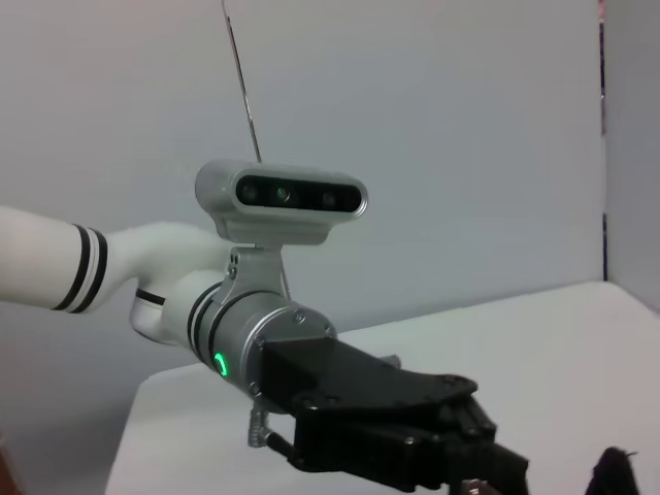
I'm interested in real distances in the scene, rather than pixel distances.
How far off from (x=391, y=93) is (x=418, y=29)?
0.235 feet

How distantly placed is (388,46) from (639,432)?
17.60 inches

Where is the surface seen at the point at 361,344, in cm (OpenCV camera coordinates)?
(2.9, 11.2, 73.1)

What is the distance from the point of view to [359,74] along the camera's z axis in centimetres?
68.5

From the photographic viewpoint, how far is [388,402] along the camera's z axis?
22.7 cm

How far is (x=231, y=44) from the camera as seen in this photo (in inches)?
26.00

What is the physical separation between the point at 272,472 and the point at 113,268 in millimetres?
269

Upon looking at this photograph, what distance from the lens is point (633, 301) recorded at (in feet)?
2.359

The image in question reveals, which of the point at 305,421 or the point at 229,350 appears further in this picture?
the point at 229,350

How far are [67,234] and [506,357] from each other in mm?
459

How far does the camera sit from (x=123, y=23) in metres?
0.642

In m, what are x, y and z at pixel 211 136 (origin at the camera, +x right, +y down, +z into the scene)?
(-0.138, -0.124, 0.690)

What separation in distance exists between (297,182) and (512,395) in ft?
1.276

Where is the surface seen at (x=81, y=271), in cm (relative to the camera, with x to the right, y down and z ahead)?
(-14.6, 1.3, 35.9)

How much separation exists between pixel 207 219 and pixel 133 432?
0.241 m

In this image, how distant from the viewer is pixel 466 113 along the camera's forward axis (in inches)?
28.11

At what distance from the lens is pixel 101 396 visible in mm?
786

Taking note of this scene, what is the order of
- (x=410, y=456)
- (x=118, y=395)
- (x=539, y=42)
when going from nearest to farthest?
(x=410, y=456)
(x=539, y=42)
(x=118, y=395)

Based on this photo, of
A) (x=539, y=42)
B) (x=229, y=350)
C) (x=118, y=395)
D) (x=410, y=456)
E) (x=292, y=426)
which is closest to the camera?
(x=410, y=456)

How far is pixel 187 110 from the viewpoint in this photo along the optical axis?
677 millimetres

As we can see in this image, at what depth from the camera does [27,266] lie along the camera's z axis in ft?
1.129

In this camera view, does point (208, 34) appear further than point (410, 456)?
Yes

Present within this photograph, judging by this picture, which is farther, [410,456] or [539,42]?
[539,42]
